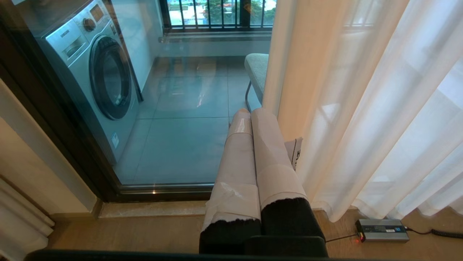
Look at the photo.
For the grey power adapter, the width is 106 millimetres.
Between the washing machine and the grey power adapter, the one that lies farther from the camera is the grey power adapter.
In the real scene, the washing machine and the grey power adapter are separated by 1457 millimetres, point to point.
